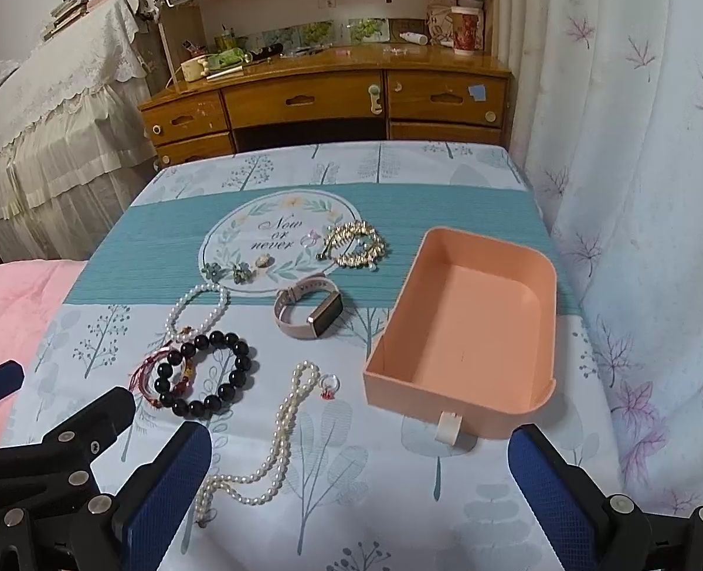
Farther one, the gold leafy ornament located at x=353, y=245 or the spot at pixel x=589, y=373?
the gold leafy ornament located at x=353, y=245
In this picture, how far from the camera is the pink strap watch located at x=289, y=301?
roughly 352 millimetres
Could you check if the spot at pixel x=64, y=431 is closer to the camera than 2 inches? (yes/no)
no
